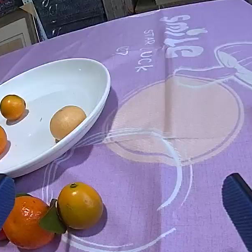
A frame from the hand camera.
Input: In terms of distance to the camera, which is greater: the pale round fruit @ [67, 122] or the leafy tangerine @ [30, 222]?
Output: Looks like the pale round fruit.
Input: Please tell me how long the pale round fruit @ [67, 122] is. Roughly is fine.
Output: It measures roughly 44mm.
Input: Is the white oval plate @ [81, 78] or the purple tablecloth @ [184, 123] the nearer one?
Output: The purple tablecloth is nearer.
